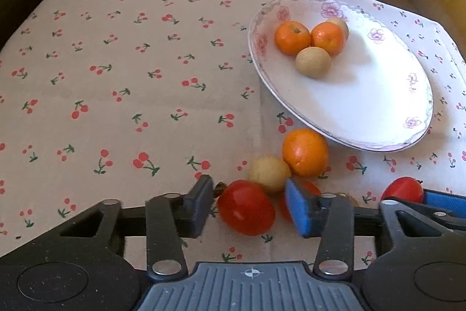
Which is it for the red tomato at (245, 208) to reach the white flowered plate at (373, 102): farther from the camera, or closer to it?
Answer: farther
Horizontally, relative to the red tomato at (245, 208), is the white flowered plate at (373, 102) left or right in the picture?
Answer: right
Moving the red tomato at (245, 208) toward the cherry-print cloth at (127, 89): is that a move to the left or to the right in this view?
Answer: left
